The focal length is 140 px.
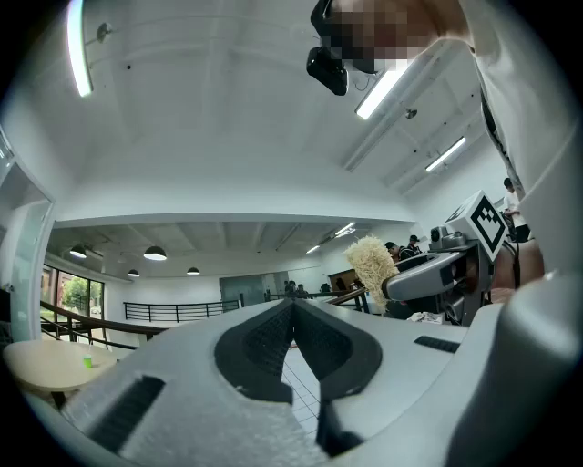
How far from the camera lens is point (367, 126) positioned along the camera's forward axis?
7.162 feet

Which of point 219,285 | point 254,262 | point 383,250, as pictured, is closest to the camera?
point 383,250

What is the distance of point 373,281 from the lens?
0.133 meters

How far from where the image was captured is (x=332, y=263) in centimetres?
717.7

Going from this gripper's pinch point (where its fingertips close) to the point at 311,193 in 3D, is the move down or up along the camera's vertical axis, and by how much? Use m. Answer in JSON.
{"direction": "up", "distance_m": 0.695}

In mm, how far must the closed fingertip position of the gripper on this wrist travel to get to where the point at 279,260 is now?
7715

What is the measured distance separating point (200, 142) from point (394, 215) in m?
4.553

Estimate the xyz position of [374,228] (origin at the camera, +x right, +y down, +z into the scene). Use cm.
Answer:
(360.6, -17.9, 549.0)

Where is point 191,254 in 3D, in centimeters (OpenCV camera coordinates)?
(-506.3, 112.9, 600.5)

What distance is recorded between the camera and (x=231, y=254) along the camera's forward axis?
22.451ft

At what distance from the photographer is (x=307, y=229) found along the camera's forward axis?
6127 millimetres

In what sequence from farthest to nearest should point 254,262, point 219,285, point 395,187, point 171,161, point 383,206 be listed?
point 254,262
point 219,285
point 395,187
point 383,206
point 171,161

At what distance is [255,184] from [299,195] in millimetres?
676

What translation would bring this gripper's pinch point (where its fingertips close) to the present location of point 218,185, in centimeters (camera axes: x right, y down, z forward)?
(-97.7, -66.9, 151.5)

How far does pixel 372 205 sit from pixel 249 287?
6676 millimetres

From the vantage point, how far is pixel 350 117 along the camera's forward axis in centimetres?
201.2

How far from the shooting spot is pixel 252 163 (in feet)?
6.556

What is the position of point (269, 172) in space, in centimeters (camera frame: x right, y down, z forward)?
(-36.2, -93.9, 204.7)

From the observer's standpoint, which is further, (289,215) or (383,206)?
(383,206)

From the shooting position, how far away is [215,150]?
6.010ft

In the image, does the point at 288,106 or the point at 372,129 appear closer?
the point at 288,106

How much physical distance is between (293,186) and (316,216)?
60.1 centimetres

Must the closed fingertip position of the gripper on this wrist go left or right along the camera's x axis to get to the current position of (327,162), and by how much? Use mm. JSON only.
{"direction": "right", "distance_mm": 774}

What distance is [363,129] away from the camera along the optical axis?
7.438ft

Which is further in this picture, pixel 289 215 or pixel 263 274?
pixel 263 274

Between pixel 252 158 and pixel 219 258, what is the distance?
598.7cm

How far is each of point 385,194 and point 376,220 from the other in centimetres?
133.1
